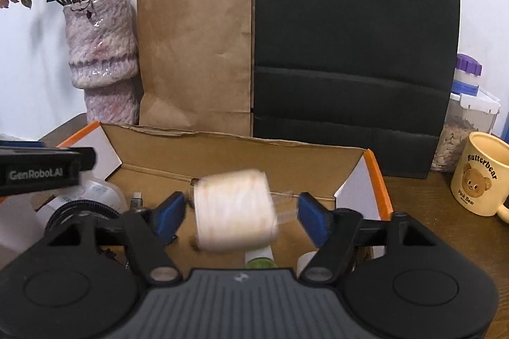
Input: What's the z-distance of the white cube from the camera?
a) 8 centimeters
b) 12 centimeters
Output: b
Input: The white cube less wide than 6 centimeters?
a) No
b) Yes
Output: b
